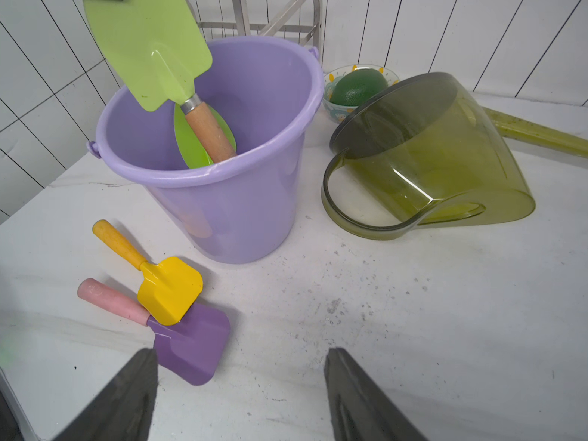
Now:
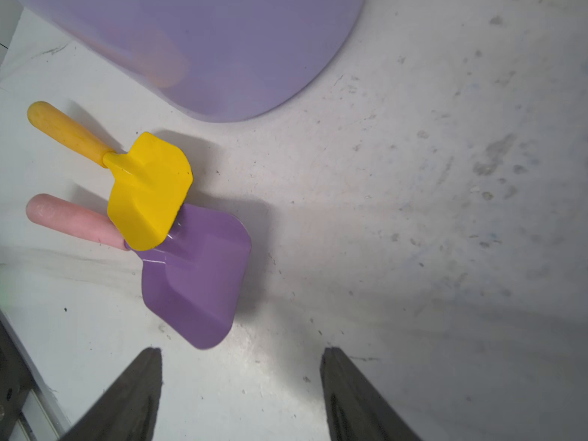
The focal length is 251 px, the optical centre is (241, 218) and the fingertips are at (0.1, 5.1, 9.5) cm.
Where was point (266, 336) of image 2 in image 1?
[229, 387]
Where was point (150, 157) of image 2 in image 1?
[173, 270]
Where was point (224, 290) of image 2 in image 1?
[210, 355]
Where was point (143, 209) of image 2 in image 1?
[162, 300]
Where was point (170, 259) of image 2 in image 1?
[174, 335]
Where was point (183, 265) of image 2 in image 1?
[183, 339]
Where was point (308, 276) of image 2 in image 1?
[255, 353]
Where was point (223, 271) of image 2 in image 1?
[209, 344]
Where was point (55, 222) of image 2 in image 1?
[100, 300]
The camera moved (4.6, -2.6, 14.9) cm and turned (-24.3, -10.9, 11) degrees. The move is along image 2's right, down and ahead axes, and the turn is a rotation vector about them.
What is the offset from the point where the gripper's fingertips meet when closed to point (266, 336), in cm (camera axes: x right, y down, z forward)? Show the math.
In image 1: (229, 387)
Lens distortion: small, but non-square pixels can throw off triangulation
Depth: about 14.4 cm
Right of the camera: about 1.5 cm
Down from the camera: about 6.3 cm
Offset = (right, down, depth) - fingertips = (1.5, 6.3, 14.4) - (0.1, 5.1, 9.5) = (1.4, 1.2, 4.9) cm
Between the fingers? no
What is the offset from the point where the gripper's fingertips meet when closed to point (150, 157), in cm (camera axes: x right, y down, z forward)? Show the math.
In image 1: (173, 270)
Lens distortion: small
Without the rotation = (173, 270) rotated by (24.3, 10.9, -11) degrees = (223, 169)
Shift in x = 223 - 150 = 73 px
Pixels from centre = 223 - 241 = -18 px
Depth = (focal length * move right - pixels from centre * move ahead) / shift = (251 * 4.6 - (-18) * 14.9) / 73 = (1154.6 - (-268.2)) / 73 = 1422.8 / 73 = 19.5 cm
Right of the camera: about -7.0 cm
Down from the camera: about -4.4 cm
Offset = (right, down, depth) - fingertips = (-7.0, -4.4, 19.5) - (0.1, 5.1, 9.5) = (-7.1, -9.5, 10.0) cm
Between the fingers? no
